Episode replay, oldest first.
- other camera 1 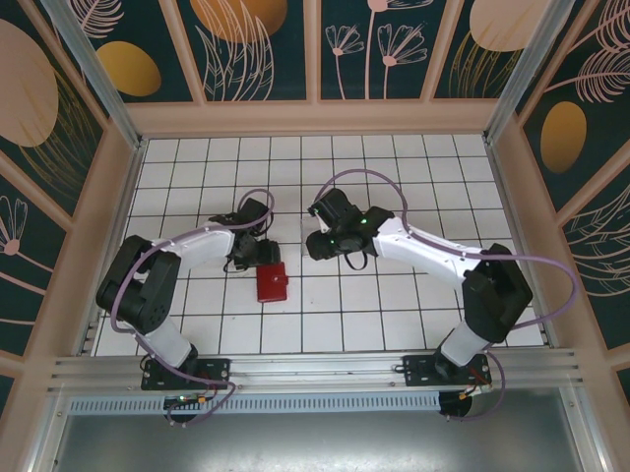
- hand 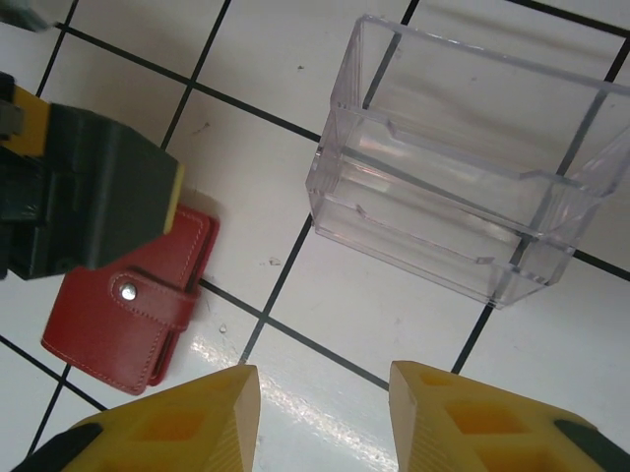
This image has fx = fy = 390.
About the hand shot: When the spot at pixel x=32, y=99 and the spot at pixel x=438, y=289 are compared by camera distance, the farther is the spot at pixel x=438, y=289.
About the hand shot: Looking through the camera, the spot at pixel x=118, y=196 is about 15 centimeters away.
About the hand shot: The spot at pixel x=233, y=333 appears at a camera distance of 22 centimeters.
